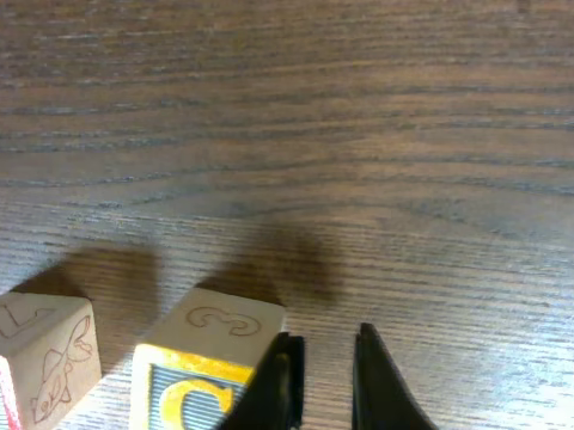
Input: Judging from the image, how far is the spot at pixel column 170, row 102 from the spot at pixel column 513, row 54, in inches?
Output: 3.4 inches
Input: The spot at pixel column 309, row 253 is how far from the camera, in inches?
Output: 4.2 inches
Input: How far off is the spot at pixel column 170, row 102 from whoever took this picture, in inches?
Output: 4.1 inches
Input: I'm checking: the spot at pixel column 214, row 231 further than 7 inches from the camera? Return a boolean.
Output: False
